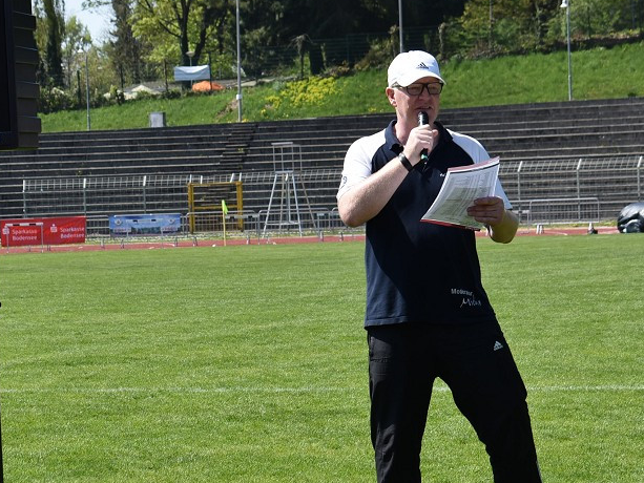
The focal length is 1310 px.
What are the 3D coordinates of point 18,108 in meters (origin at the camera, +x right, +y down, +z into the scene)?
(-1.10, -0.48, 4.82)

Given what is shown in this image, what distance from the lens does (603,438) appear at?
7.96 m

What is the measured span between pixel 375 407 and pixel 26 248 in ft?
124

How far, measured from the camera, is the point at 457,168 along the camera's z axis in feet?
16.7

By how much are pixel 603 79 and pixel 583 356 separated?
170ft

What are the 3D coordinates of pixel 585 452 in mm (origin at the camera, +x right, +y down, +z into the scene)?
(1540, 1230, 7594)

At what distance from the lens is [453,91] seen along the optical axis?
62746 millimetres

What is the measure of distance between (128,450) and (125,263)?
22703mm

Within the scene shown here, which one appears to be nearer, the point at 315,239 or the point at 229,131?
the point at 315,239

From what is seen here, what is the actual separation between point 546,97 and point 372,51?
34.7ft

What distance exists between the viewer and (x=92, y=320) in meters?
16.4

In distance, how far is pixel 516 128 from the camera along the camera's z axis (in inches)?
2061

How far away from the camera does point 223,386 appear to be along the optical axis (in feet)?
34.5

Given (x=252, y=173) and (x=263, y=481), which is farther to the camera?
(x=252, y=173)

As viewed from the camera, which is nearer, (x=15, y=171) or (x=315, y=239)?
(x=315, y=239)

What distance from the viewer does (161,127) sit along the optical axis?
59.3 meters

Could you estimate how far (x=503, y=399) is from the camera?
210 inches

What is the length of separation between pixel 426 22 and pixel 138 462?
6317cm

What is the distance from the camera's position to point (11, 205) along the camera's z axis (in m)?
52.1

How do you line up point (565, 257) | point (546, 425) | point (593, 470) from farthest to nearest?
point (565, 257)
point (546, 425)
point (593, 470)

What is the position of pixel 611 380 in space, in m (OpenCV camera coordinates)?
(2.25, 1.08, 10.11)

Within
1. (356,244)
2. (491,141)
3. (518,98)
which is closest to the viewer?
(356,244)

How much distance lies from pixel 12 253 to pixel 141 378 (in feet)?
95.2
